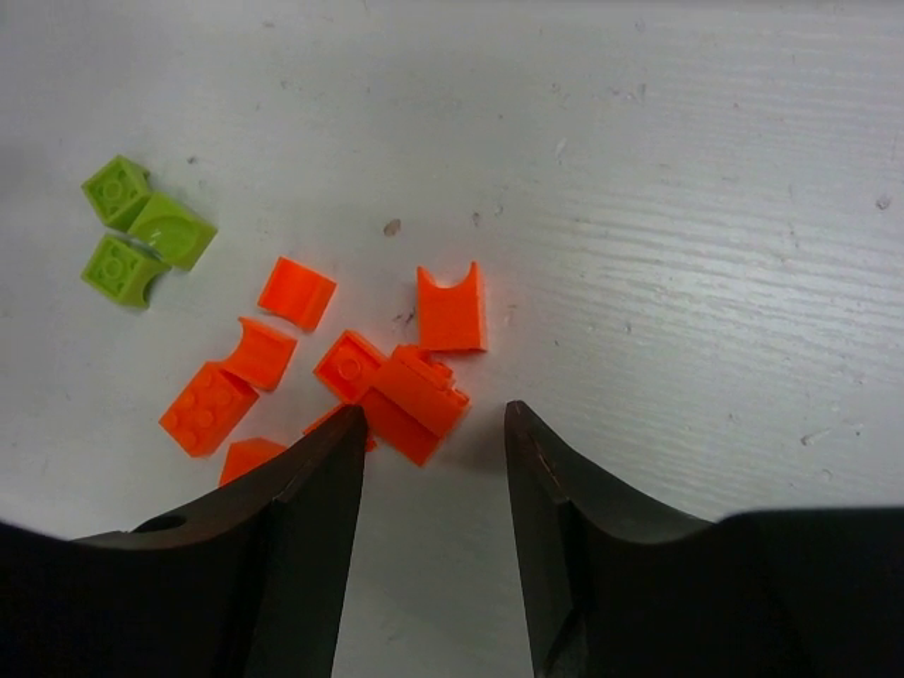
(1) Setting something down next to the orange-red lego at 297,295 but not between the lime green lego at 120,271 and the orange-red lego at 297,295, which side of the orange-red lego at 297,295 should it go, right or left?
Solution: right
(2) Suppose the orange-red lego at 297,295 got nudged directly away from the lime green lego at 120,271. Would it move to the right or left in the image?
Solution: right
